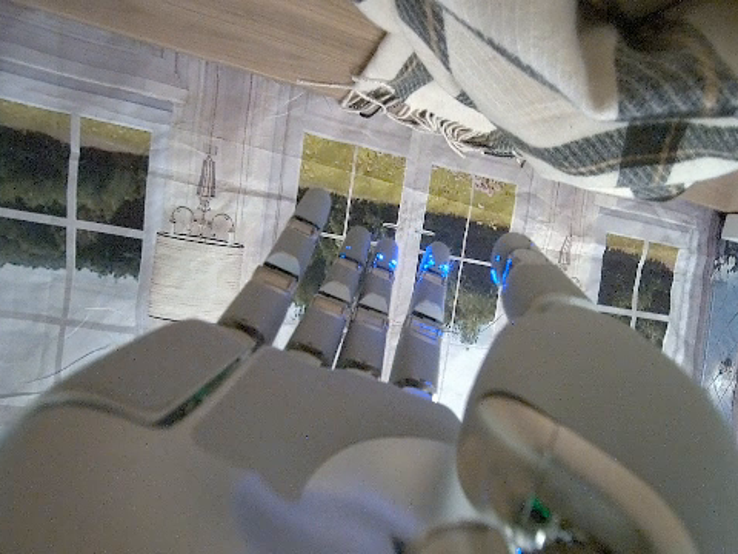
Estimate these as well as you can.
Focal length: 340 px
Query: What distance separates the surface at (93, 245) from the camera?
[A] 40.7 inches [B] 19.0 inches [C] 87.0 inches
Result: [B] 19.0 inches
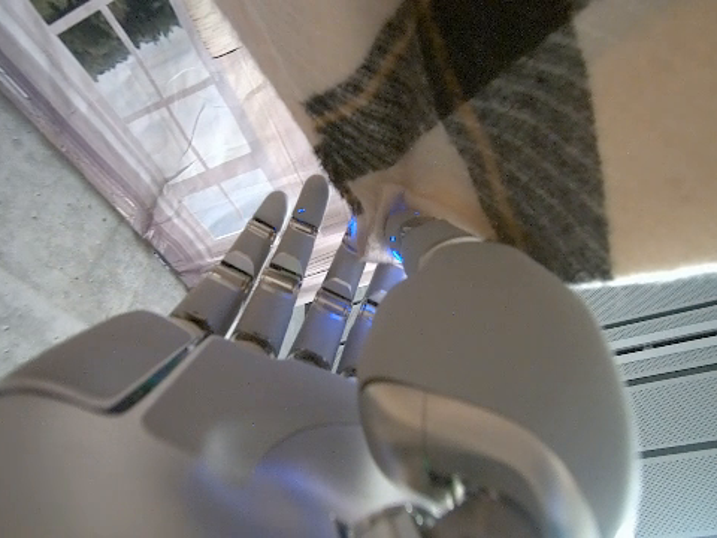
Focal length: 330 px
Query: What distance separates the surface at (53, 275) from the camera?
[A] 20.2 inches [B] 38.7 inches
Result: [A] 20.2 inches
